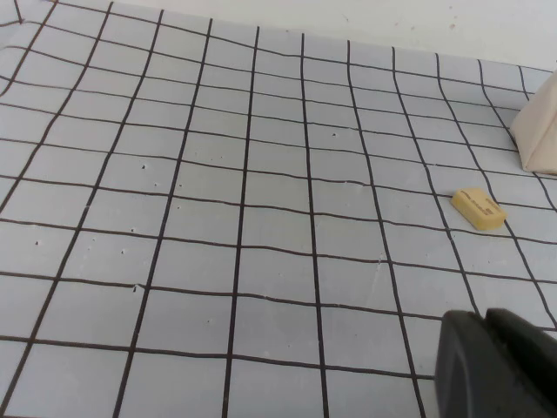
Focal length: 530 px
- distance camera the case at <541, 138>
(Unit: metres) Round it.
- 0.45 metres
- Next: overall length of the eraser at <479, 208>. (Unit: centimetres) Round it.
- 4 centimetres
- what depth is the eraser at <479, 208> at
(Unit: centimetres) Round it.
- 41 centimetres
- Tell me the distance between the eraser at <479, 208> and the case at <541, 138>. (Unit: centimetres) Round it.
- 10 centimetres
